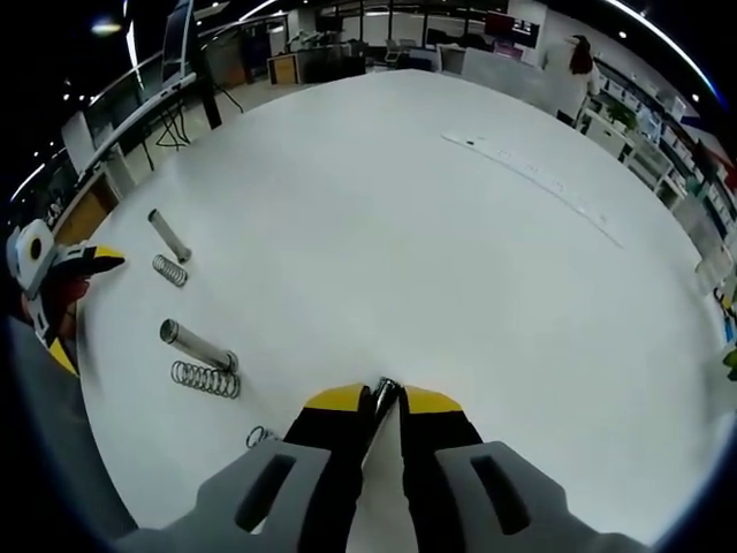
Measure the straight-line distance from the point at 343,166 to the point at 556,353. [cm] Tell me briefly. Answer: The distance from the point at 343,166 to the point at 556,353 is 25.9 cm.
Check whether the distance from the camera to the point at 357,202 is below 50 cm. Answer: Yes
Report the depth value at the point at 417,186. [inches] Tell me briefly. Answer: The z-distance from the camera to the point at 417,186 is 8.6 in.
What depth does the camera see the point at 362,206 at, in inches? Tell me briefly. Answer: The point at 362,206 appears at a camera distance of 7.9 in.
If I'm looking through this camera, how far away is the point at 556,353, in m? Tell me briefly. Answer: The camera sees the point at 556,353 at a depth of 0.132 m.
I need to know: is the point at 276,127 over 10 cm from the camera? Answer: Yes
